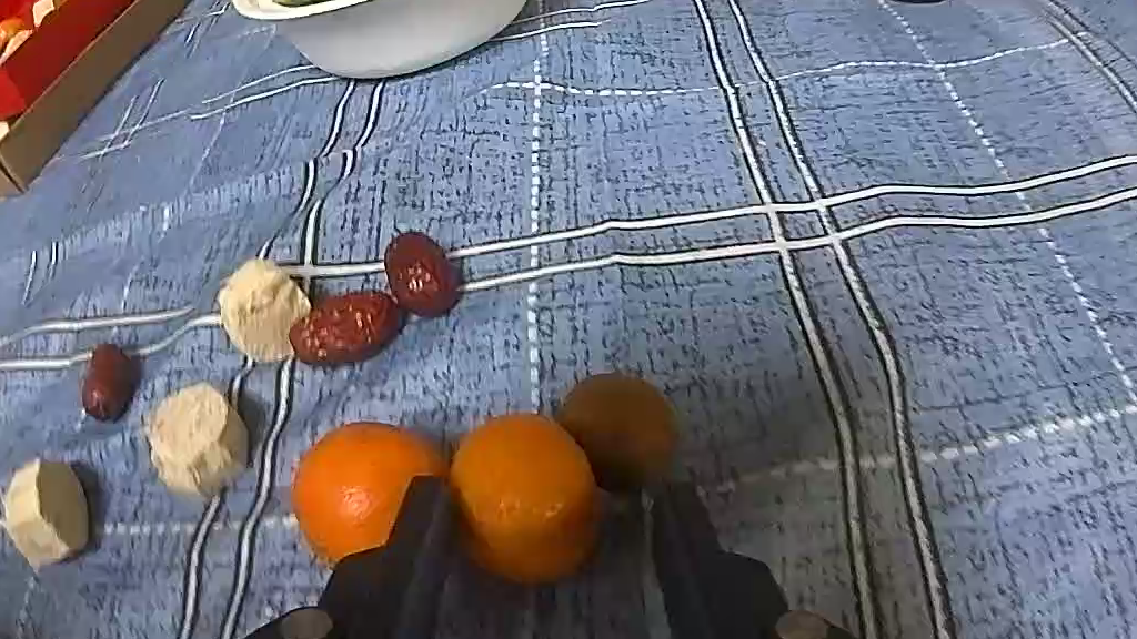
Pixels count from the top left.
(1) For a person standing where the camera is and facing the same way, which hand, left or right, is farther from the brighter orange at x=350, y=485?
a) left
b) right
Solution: b)
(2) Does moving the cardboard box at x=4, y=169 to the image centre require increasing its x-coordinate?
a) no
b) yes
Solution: b)
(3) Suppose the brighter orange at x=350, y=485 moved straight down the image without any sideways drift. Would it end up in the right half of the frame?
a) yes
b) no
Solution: b)
